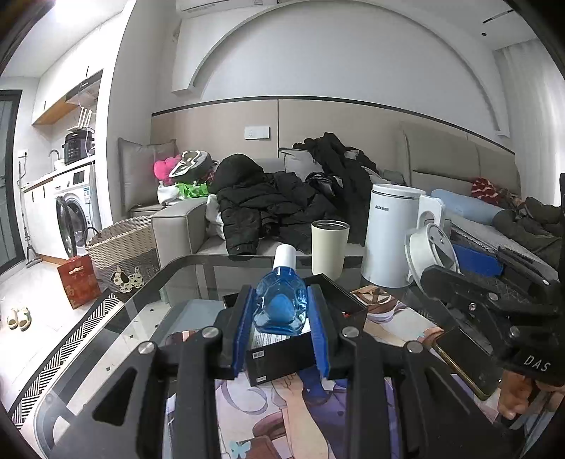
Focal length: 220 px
The z-distance from the camera to the point at [168, 298] is 42.7 cm.
The z-distance from the camera to the point at [320, 131] is 139.1 cm.
The z-distance from the camera to the point at [165, 255] is 86.0 cm.
The z-distance from the camera to the point at [397, 385] is 5.8 cm.
The z-distance from the camera to the point at [331, 315] is 9.5 cm.
